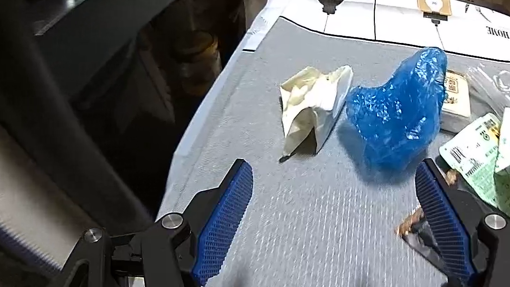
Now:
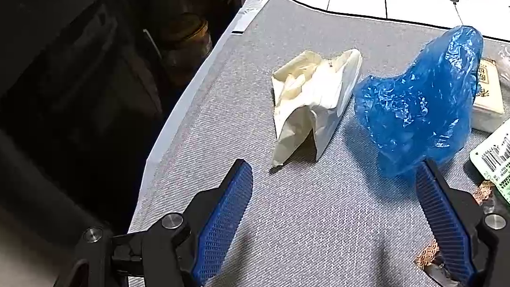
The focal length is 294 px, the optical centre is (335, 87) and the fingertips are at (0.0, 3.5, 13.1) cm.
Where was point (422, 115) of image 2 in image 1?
[397, 114]
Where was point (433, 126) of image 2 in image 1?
[405, 122]
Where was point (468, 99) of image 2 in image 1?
[432, 102]
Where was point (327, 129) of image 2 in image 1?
[326, 126]
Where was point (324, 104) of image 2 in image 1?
[323, 107]
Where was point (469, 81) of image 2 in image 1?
[433, 89]
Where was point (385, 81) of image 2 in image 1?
[370, 90]
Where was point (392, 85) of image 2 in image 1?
[375, 93]
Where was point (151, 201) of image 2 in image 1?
[181, 184]
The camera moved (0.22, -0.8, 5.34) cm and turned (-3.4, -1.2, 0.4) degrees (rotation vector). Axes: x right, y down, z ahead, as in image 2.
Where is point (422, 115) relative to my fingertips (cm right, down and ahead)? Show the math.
Same point in image 1: (397, 114)
Lens distortion: small
With the camera's turn undone = (397, 114) rotated by (3.4, 1.2, -0.4) degrees = (403, 96)
Disparity in x = 403 − 422 = -19 px
Pixels from centre = 403 − 335 = 68 px
Depth = (focal length × move right − pixels from centre × move ahead) ÷ disparity = (294 × 0.22 − 68 × 5.34) ÷ (-19) = (64.68 − 363.12) ÷ (-19) = -298.44 ÷ (-19) = 15.7 cm
Right of the camera ≈ 4.8 cm
Down from the camera ≈ 1.5 cm
From the fingertips = (right, down, depth) − fingertips = (4.8, 1.5, 15.7) − (0.0, 3.5, 13.1) = (4.8, -2.0, 2.6) cm
Would the fingertips close on that exact spot? no
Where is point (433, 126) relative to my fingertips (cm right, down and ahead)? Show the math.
Same point in image 1: (405, 122)
Lens distortion: small
With the camera's turn undone = (405, 122) rotated by (3.4, 1.2, -0.4) degrees = (411, 104)
Disparity in x = 411 − 433 = -22 px
Pixels from centre = 411 − 335 = 76 px
Depth = (focal length × move right − pixels from centre × move ahead) ÷ disparity = (294 × 0.22 − 76 × 5.34) ÷ (-22) = (64.68 − 405.84) ÷ (-22) = -341.16 ÷ (-22) = 15.5 cm
Right of the camera ≈ 5.4 cm
Down from the camera ≈ 2.2 cm
From the fingertips = (right, down, depth) − fingertips = (5.4, 2.2, 15.5) − (0.0, 3.5, 13.1) = (5.4, -1.3, 2.4) cm
Would the fingertips close on that exact spot? no
